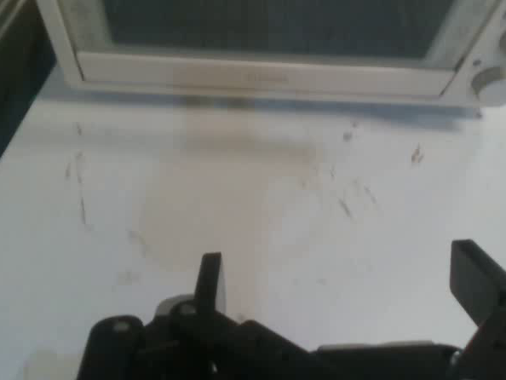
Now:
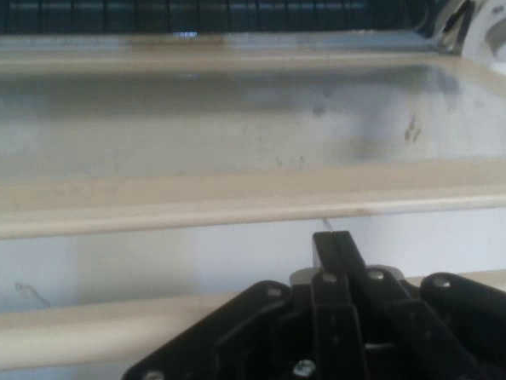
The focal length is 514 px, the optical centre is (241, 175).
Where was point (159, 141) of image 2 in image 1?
[235, 149]
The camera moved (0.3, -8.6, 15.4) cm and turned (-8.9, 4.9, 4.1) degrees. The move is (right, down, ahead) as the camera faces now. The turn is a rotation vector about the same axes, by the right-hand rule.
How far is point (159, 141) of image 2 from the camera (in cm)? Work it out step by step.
Match in image 1: (235, 149)
Lens distortion: small
Corrected for the turn = (235, 149) rotated by (8.9, -4.9, -4.1) degrees = (185, 69)
Shift in y = 69 − 141 = -72 px
Pixels from centre = 69 − 175 = -106 px
Depth = (focal length × move down − pixels from centre × move ahead) / shift = (514 × (-8.6) − (-106) × 15.4) / (-72) = (-4420.4 − (-1632.4)) / (-72) = -2788 / (-72) = 38.7 cm
